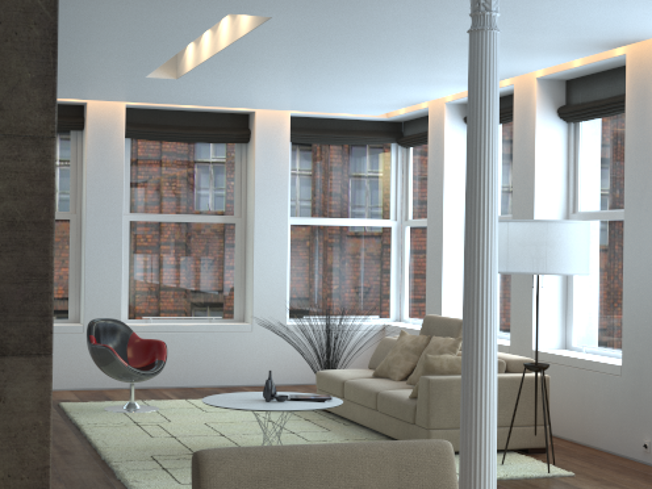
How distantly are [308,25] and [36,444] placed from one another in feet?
11.9

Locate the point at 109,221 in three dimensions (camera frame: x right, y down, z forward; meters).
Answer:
(-2.27, -0.24, 12.18)

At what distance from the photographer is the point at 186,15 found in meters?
7.46

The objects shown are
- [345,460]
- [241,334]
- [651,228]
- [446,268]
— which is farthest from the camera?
[241,334]

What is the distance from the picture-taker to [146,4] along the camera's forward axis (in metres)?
7.15

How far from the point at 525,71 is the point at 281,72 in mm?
2028

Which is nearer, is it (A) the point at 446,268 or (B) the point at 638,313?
(B) the point at 638,313

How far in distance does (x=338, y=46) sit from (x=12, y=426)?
427 cm

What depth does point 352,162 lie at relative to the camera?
1346 cm

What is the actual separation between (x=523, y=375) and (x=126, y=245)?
5729 millimetres

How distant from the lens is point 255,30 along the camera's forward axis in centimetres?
798

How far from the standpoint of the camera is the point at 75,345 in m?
12.1

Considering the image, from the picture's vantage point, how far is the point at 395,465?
133 inches

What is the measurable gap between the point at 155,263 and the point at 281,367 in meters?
1.79

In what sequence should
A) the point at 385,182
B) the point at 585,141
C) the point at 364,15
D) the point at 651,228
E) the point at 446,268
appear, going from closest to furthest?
1. the point at 364,15
2. the point at 651,228
3. the point at 585,141
4. the point at 446,268
5. the point at 385,182

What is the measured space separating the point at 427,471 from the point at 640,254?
5508 mm

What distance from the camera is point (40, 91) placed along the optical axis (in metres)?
5.33

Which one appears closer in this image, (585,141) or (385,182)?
(585,141)

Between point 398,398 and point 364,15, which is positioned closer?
point 364,15

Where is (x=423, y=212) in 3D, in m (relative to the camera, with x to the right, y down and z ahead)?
(1.10, -0.36, 13.12)

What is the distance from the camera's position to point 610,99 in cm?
932

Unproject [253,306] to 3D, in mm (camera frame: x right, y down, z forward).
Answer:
(-796, 680, 12691)

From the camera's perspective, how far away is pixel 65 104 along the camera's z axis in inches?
483
